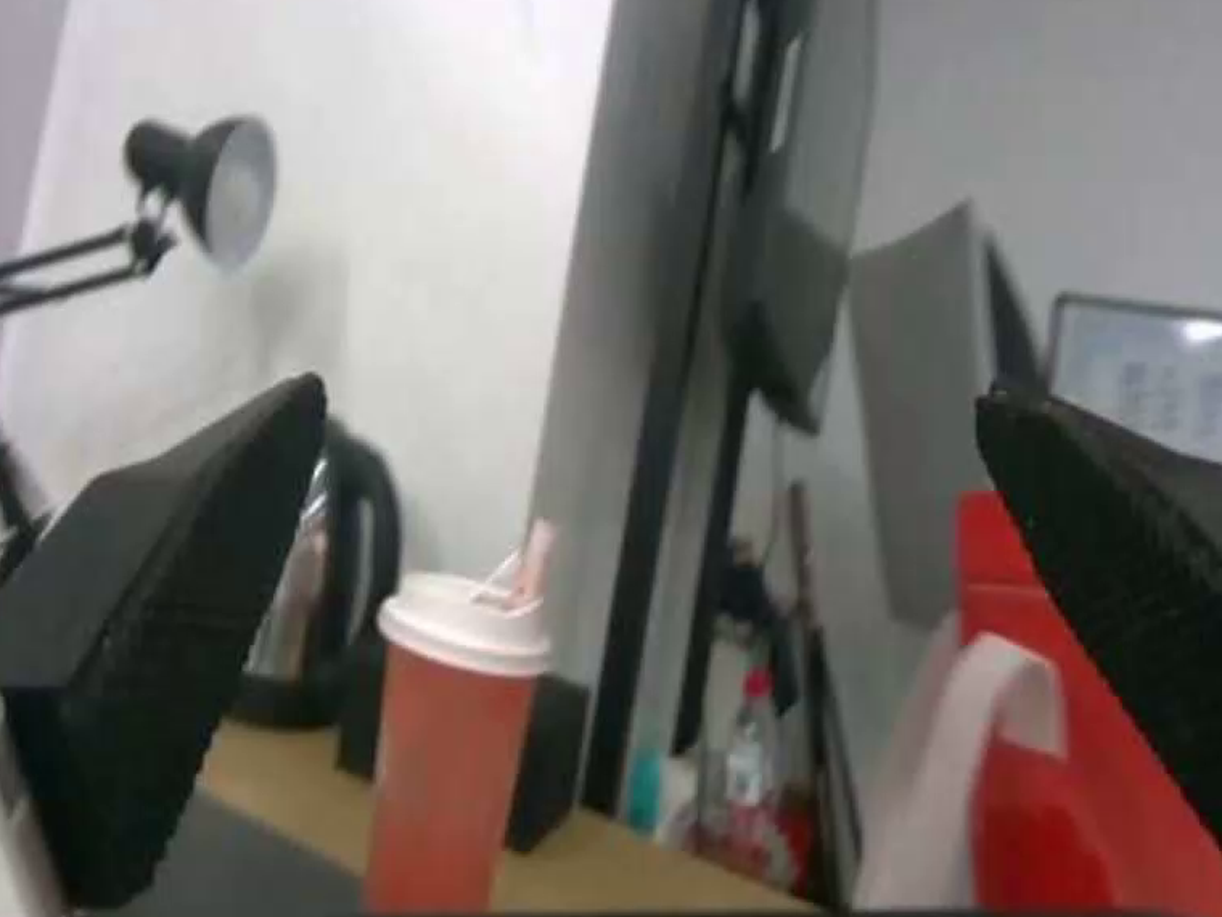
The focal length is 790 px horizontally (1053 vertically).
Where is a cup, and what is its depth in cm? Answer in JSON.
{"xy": [467, 644], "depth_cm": 36.6}
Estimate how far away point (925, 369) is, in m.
1.577
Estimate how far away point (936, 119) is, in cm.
254.5
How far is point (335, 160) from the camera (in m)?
0.965
